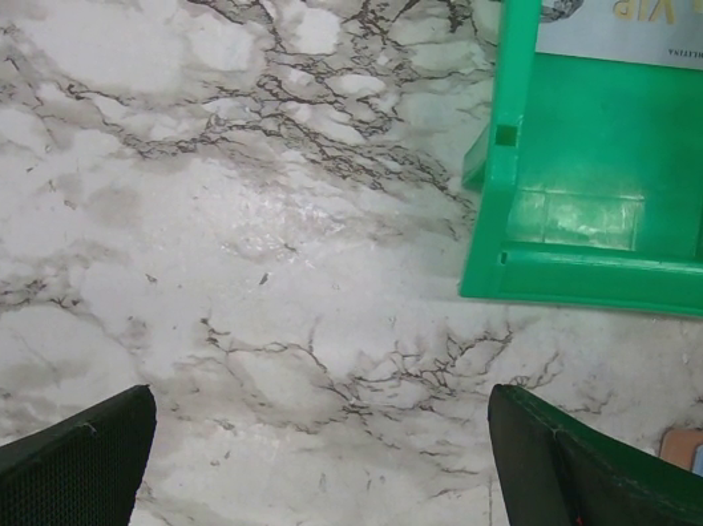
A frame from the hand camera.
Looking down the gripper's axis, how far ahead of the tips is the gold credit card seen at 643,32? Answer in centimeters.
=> 18cm.
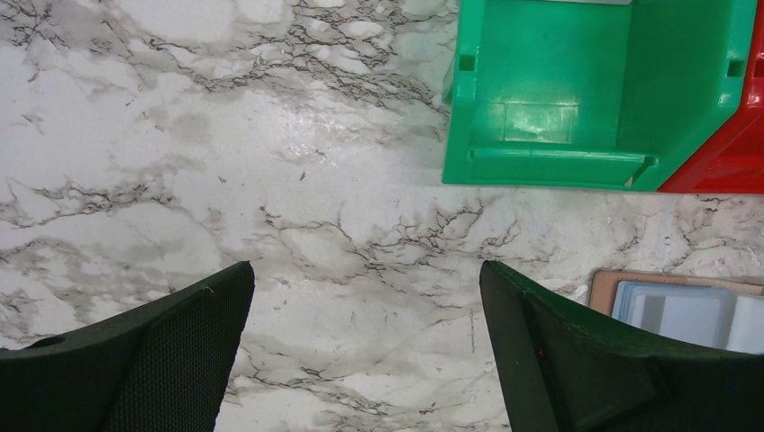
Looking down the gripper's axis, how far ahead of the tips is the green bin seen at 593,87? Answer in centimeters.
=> 13cm.
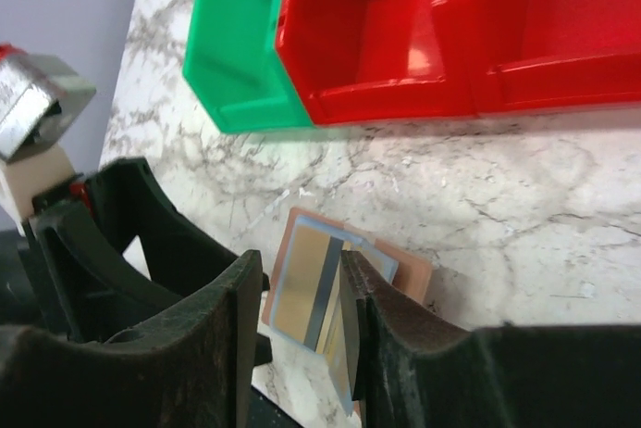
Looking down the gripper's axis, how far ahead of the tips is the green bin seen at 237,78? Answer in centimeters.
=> 25cm.
